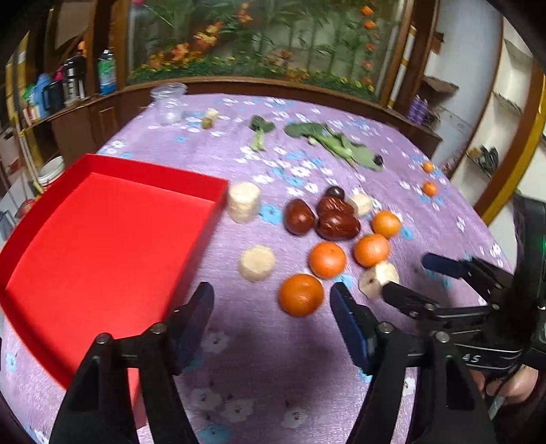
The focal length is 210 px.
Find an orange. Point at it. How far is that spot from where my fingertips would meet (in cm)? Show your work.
Where the fingertips would meet: pixel (271, 284), depth ≈ 13.1 cm
Orange: pixel (300, 293), depth ≈ 14.6 cm
Ahead = object depth - fingertip depth = 14.6 - 13.1 = 1.5 cm
Right of the fingertips ≈ 2.0 cm
Down from the fingertips ≈ 1.1 cm
Distance = √(ahead² + right² + down²) = √(1.5² + 2.0² + 1.1²) = 2.7 cm
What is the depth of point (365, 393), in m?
0.115
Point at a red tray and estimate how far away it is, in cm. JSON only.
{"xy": [111, 247], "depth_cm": 16.2}
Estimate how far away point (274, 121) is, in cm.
44.3
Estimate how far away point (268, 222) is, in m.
0.224
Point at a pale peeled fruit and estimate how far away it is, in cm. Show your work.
Pixel: (256, 264)
Edges: (250, 281), (262, 245)
Size in pixels = √((262 - 250)² + (281 - 245)²) = 38 px
Physical size ≈ 3.2 cm
Depth = focal length · physical size / size in pixels = 210 · 3.2 / 38 = 17.7 cm
